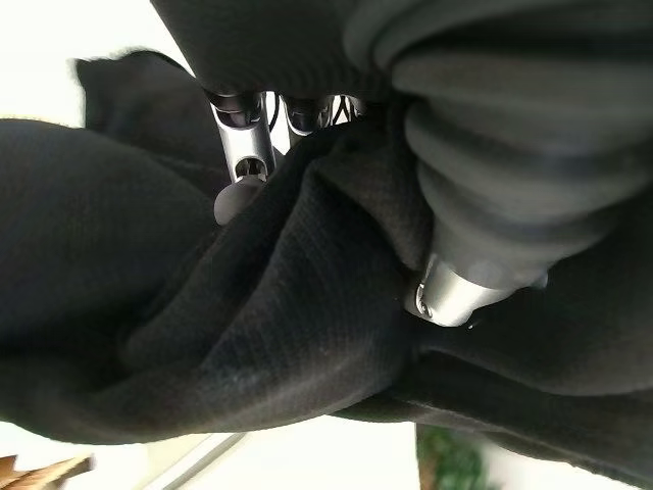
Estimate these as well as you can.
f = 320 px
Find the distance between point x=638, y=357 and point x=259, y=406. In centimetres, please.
Around 8.1 cm, point to point.
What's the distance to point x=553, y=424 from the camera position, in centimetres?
The depth is 8.8 cm.
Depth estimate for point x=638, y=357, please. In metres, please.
0.063 m, roughly.
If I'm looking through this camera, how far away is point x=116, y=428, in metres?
0.080 m, roughly.
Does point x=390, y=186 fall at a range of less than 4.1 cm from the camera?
Nope
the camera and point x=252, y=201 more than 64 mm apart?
Yep
